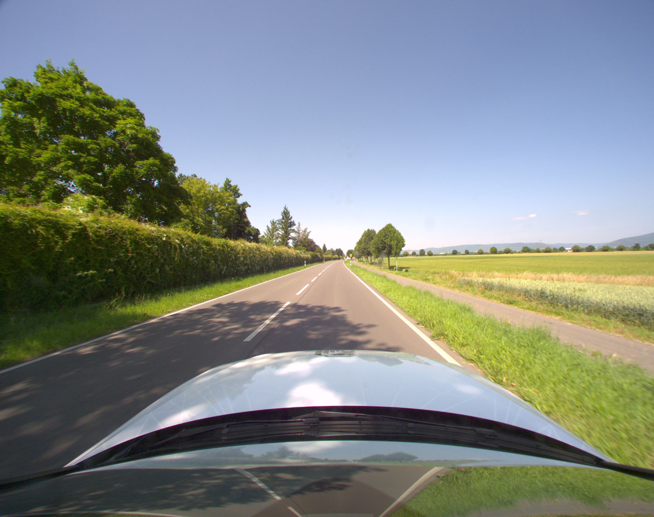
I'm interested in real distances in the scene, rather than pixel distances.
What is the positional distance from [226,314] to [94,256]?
191 inches

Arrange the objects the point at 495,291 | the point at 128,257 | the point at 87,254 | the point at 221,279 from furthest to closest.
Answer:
the point at 221,279 > the point at 495,291 > the point at 128,257 > the point at 87,254

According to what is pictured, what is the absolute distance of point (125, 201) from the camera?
524 inches

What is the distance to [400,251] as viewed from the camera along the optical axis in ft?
130

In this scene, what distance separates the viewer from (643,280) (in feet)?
52.4

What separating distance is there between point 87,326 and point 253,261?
16.6 m

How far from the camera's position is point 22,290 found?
604cm

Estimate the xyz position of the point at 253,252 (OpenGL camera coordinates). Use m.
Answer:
(-7.00, 0.39, -22.00)

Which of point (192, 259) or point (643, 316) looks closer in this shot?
point (643, 316)

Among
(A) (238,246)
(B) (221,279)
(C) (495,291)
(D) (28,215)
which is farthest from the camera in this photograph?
(A) (238,246)

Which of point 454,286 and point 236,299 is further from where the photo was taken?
point 454,286

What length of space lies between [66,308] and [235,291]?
6.09 metres

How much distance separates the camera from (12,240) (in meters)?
5.92

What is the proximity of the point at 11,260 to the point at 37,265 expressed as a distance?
0.52 meters

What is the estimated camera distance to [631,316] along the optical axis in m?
7.20

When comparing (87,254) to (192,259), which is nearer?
(87,254)

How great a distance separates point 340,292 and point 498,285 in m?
9.13

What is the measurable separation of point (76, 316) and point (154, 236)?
471 cm

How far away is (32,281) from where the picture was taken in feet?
20.7

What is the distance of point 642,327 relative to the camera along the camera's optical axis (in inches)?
267

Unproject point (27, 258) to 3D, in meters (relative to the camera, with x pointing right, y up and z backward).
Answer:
(-7.61, -0.04, -6.11)

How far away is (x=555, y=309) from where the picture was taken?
8.92 m

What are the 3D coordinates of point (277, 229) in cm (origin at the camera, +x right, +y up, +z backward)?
(-1628, 831, -7344)
